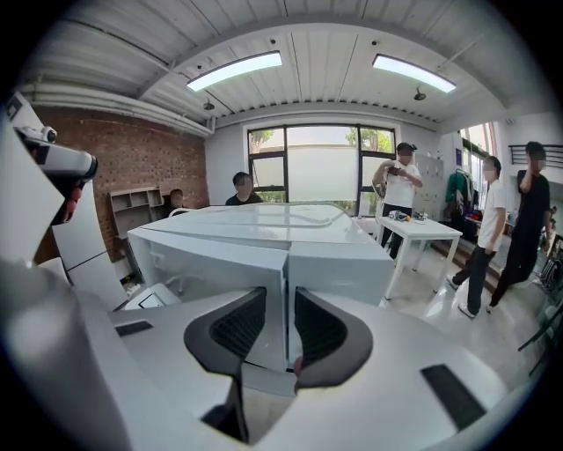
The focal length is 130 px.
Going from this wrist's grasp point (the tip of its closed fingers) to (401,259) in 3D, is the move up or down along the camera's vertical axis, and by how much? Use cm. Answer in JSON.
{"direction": "down", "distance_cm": 28.0}

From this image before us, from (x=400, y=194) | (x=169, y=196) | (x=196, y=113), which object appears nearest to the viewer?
(x=400, y=194)

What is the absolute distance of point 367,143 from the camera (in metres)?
2.539

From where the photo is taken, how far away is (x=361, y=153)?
2624mm

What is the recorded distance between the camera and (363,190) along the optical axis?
2.865 meters

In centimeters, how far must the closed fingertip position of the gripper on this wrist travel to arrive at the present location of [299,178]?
321.1

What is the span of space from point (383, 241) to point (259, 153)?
318.3 cm

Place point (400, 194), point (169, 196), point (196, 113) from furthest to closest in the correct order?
point (196, 113) → point (169, 196) → point (400, 194)

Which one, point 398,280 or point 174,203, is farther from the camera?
point 174,203

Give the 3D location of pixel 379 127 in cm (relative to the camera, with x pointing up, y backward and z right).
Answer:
(230.6, -234.2, 233.8)

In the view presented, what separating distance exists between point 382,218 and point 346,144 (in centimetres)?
220.4

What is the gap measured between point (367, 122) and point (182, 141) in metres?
4.179

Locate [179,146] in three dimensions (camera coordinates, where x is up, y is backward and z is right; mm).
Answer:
(1671, -2232, -2213)

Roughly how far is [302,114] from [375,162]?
201.5 cm

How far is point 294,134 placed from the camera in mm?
2813

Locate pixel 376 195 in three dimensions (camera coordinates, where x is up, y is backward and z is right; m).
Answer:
(0.703, -2.848, 2.321)

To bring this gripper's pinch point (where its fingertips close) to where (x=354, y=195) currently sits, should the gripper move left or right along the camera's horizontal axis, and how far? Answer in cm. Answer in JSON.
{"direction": "right", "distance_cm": 176.9}

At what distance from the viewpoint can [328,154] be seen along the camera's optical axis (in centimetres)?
281.2

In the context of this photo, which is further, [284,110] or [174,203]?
[284,110]

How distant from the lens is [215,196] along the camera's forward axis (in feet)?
10.963

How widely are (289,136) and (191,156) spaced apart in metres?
2.391

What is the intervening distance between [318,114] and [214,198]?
3270 mm

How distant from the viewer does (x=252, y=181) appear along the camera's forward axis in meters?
1.655

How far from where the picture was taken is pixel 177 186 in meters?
2.332

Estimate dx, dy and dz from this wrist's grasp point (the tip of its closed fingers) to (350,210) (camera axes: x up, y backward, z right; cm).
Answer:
(36.7, -296.9, 170.7)

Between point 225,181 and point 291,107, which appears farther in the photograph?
point 225,181

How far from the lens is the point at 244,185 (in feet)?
5.029
